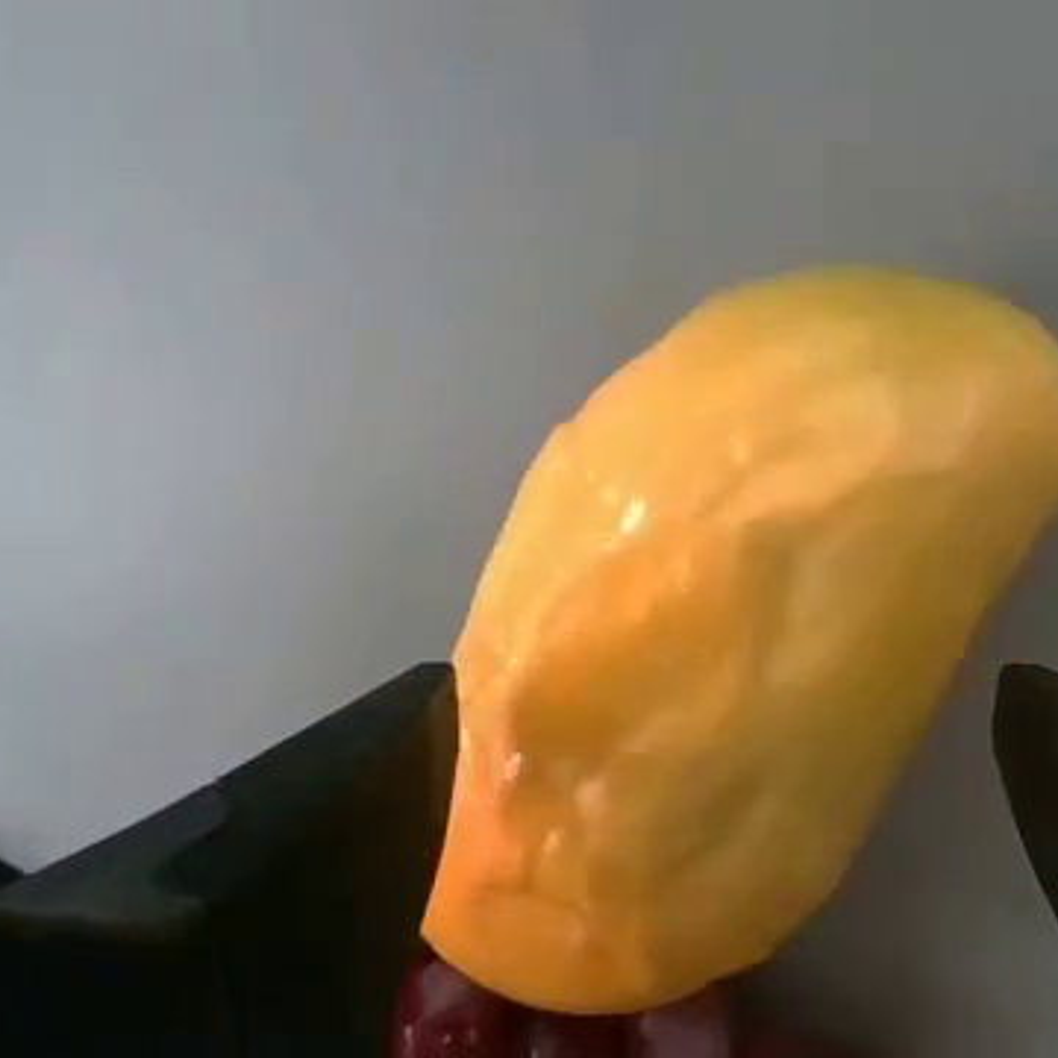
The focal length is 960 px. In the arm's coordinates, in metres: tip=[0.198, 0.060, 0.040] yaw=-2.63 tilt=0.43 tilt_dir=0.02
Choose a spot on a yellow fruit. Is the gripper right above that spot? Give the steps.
Yellow fruit: at (756, 636)
Going straight down, the gripper lands at: (731, 703)
Error right in the image: about 0.005 m
Error up in the image: about 0.010 m
Image right, in the arm's axes = (cos(yaw), sin(yaw)) = (cos(-2.63), sin(-2.63)) = (-0.872, -0.490)
Image up, in the arm's axes = (-sin(yaw), cos(yaw)) = (0.490, -0.872)
Move = error right * image right + error up * image up = 0.005 * (-0.872, -0.490) + 0.010 * (0.490, -0.872) = (0.001, -0.011) m
Target = tip + move = (0.198, 0.060) + (0.001, -0.011) = (0.199, 0.049) m
Distance to move = sqrt(0.001^2 + (-0.011)^2) = 0.011 m
Lined up (within 0.02 m)? 0.011 < 0.02, so yes
